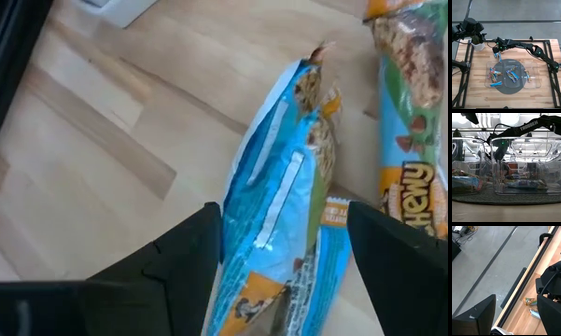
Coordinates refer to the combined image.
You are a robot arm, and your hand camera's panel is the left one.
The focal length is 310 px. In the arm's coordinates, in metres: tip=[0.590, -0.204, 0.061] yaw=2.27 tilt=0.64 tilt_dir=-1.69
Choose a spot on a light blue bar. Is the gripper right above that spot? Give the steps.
Light blue bar: at (278, 237)
Where the gripper would land: (314, 213)
Error right in the picture ≈ -0.014 m
Error up in the picture ≈ -0.010 m
Picture right, in the arm's axes = (cos(yaw), sin(yaw)) = (cos(2.27), sin(2.27)) = (-0.644, 0.765)
Picture up, in the arm's axes = (-sin(yaw), cos(yaw)) = (-0.765, -0.644)
Move = error right × picture right + error up × picture up = -0.014 × (-0.644, 0.765) + (-0.010) × (-0.765, -0.644) = (0.017, -0.004) m
New position = tip + move = (0.590, -0.204) + (0.017, -0.004) = (0.607, -0.208) m
Distance to move = √(0.017² + (-0.004)²) = 0.017 m
Lined up (within 0.02 m)? 0.017 < 0.02, so yes
